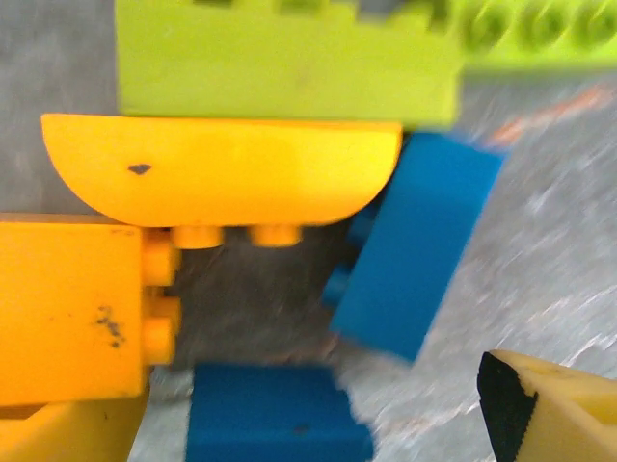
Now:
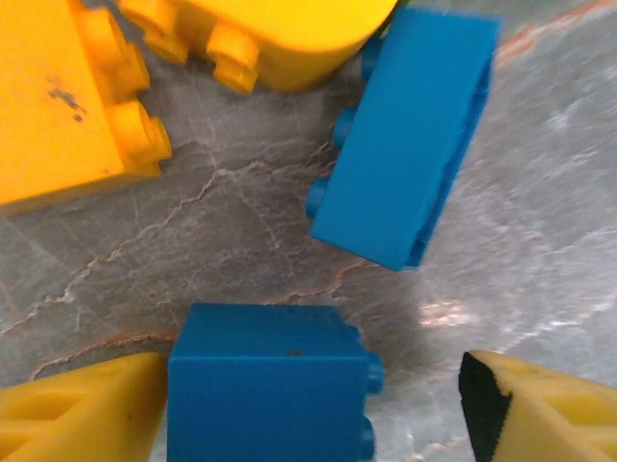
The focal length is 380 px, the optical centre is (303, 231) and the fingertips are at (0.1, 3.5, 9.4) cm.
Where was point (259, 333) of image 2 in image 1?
[264, 401]
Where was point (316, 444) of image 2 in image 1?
out of view
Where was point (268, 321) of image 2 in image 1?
[270, 389]
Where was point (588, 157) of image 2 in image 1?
[560, 235]
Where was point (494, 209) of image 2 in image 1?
[477, 279]
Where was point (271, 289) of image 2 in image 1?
[271, 349]
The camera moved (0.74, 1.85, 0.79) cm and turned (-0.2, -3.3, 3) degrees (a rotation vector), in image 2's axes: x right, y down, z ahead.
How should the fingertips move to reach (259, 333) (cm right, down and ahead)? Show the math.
Same point in image 1: (264, 401)
Lens distortion: small
Without the rotation = (264, 401) rotated by (0.2, 3.3, -3) degrees = (295, 400)
Parallax in y = 400 - 333 = 67 px
Pixels from centre = 400 - 231 = 169 px
Depth = (focal length * move down - pixels from centre * move ahead) / parallax = (380 * 1.85 - 169 * 0.79) / 67 = (703 - 133.51) / 67 = 569.49 / 67 = 8.5 cm
Right of the camera = (x - centre x) * depth / focal length = (259 - 303) * 8.5 / 380 = -1.0 cm
Down from the camera = (y - centre y) * depth / focal length = (333 - 231) * 8.5 / 380 = 2.3 cm
From the fingertips = (right, down, depth) - fingertips = (-1.0, 2.3, 8.5) - (0.1, 3.5, 9.4) = (-1.1, -1.2, -0.9) cm
Would the fingertips close on that exact spot? maybe
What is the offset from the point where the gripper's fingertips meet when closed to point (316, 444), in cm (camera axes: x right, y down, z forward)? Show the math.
Same point in image 1: out of view, so can't triangulate
Estimated depth ~ 7.4 cm
Right of the camera = (x - centre x) * depth / focal length = (316 - 303) * 7.4 / 380 = 0.3 cm
Down from the camera = (y - centre y) * depth / focal length = (444 - 231) * 7.4 / 380 = 4.1 cm
From the fingertips = (right, down, depth) - fingertips = (0.3, 4.1, 7.4) - (0.1, 3.5, 9.4) = (0.2, 0.6, -2.0) cm
Would the fingertips close on that exact spot? yes
